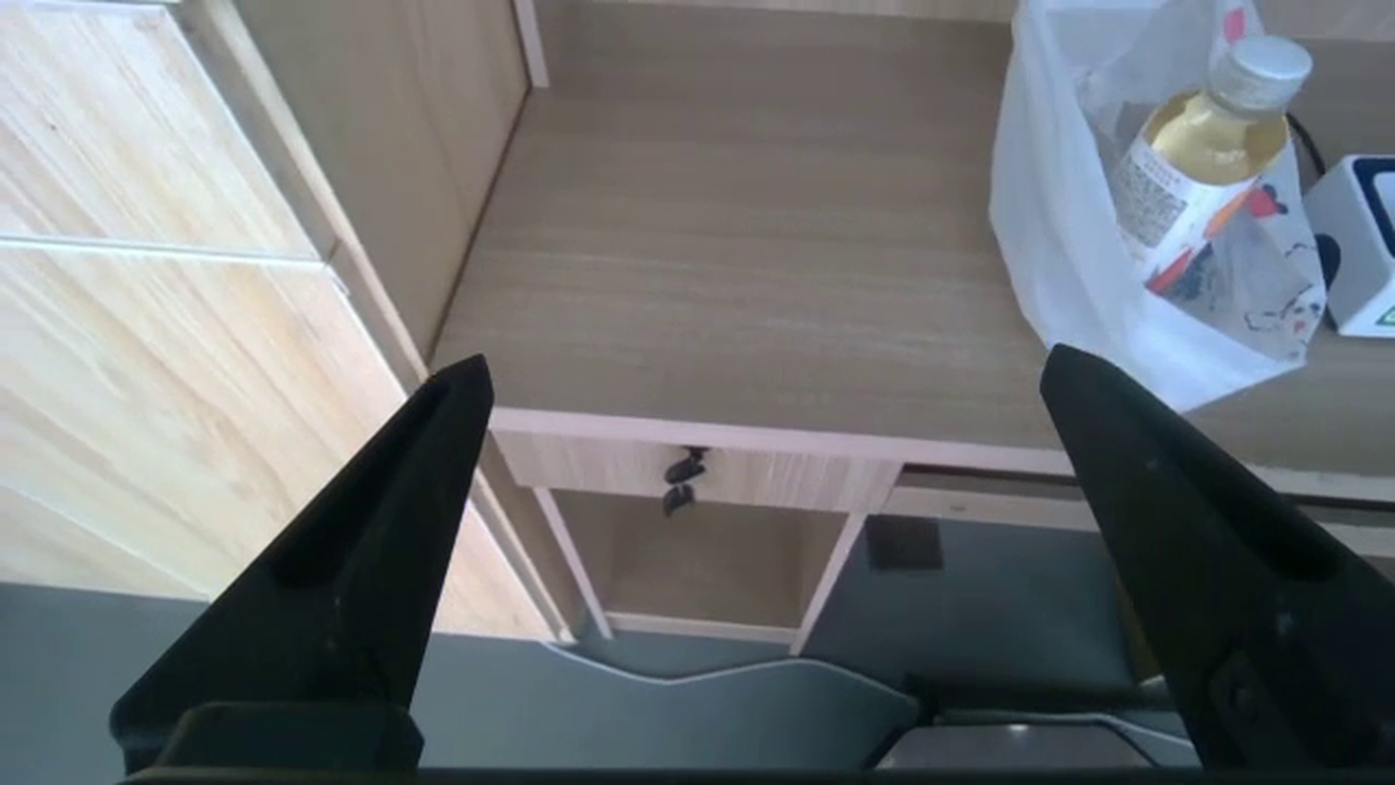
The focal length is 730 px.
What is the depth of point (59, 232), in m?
0.370
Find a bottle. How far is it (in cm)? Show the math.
Position in the image: (1212, 138)
Endpoints: (1158, 111), (1249, 188)
Apparent span = sqrt((1249 - 1158)**2 + (188 - 111)**2) = 119 px
True span ~ 6.5 cm
Distance = focal length * true span / apparent span = 730 * 6.5 / 119 = 39.9 cm
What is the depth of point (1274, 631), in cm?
7.7
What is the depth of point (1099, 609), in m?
1.117
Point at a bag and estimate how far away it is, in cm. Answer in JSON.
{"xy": [1106, 55], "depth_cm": 57.7}
